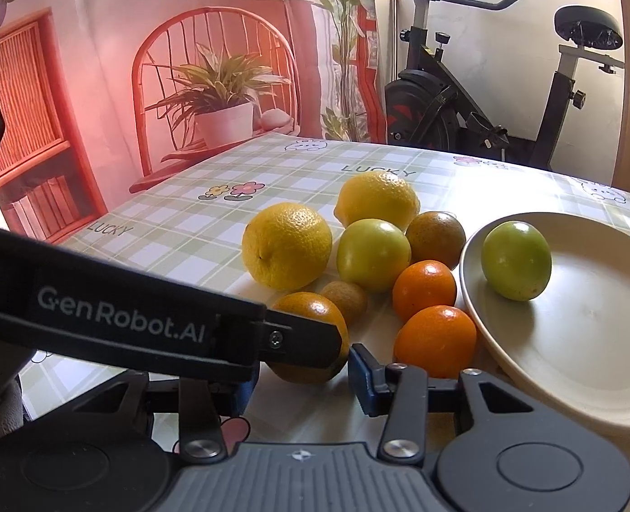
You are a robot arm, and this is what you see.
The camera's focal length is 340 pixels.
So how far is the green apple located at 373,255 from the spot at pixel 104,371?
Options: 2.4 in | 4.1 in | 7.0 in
7.0 in
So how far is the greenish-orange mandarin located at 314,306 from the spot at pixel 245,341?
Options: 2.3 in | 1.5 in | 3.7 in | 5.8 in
2.3 in
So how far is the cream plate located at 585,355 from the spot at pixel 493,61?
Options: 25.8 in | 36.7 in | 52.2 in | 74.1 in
52.2 in
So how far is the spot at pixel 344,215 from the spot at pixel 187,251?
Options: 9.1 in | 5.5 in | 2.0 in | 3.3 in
5.5 in
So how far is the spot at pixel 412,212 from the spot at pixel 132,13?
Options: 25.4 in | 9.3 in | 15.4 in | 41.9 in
25.4 in
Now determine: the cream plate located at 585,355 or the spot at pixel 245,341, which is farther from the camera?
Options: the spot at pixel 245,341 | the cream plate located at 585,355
the cream plate located at 585,355
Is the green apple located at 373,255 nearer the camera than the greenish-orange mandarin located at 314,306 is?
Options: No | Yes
No
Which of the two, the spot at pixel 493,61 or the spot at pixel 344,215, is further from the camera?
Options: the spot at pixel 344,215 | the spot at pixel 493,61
the spot at pixel 493,61
